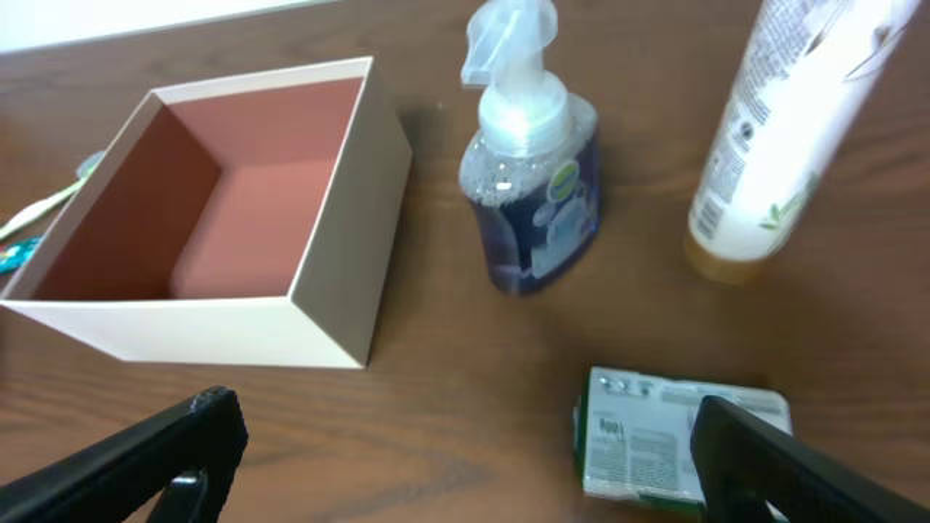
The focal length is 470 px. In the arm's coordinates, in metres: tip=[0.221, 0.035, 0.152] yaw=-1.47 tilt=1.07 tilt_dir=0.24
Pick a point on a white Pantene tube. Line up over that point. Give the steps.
White Pantene tube: pixel (821, 41)
Where the gripper would land: below the picture
Error right in the picture ≈ 0.116 m
Error up in the picture ≈ 0.119 m
Picture right, in the arm's axes = (cos(yaw), sin(yaw)) = (cos(-1.47), sin(-1.47)) = (0.101, -0.995)
Picture up, in the arm's axes = (-sin(yaw), cos(yaw)) = (0.995, 0.101)
Move = error right · picture right + error up · picture up = 0.116 · (0.101, -0.995) + 0.119 · (0.995, 0.101) = (0.130, -0.103) m
Goal = tip + move = (0.221, 0.035) + (0.130, -0.103) = (0.351, -0.068) m
Length of the move = √(0.130² + (-0.103)²) = 0.166 m
Lined up before moving (within 0.02 m)? 0.166 ≥ 0.02, so no
